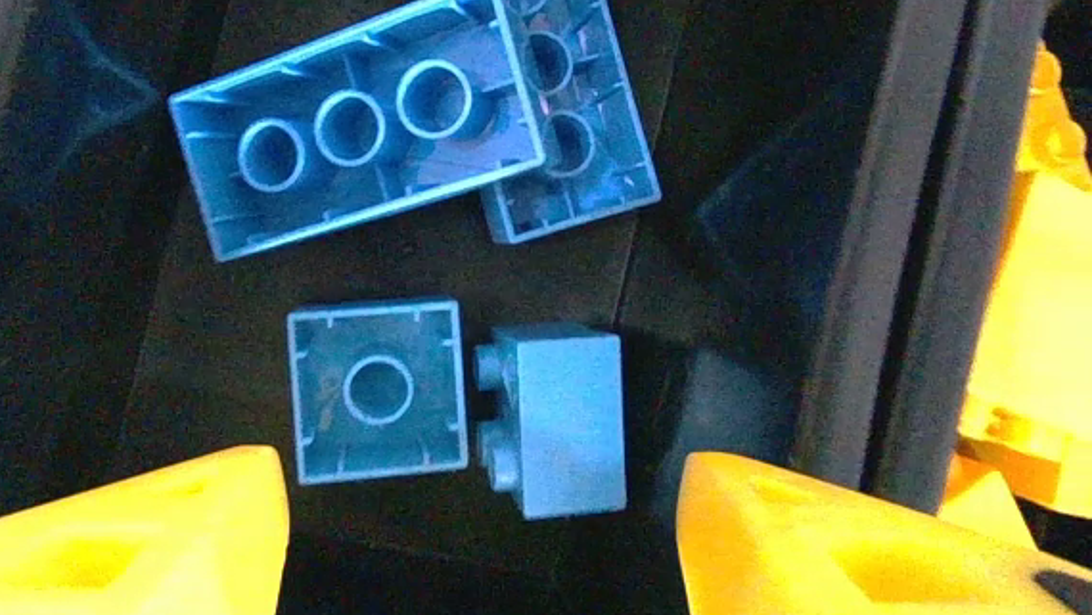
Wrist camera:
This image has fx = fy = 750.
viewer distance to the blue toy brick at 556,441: 0.136 metres
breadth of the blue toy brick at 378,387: 0.031 metres
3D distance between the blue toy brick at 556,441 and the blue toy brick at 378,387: 0.034 metres
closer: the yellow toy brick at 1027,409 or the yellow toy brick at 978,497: the yellow toy brick at 1027,409
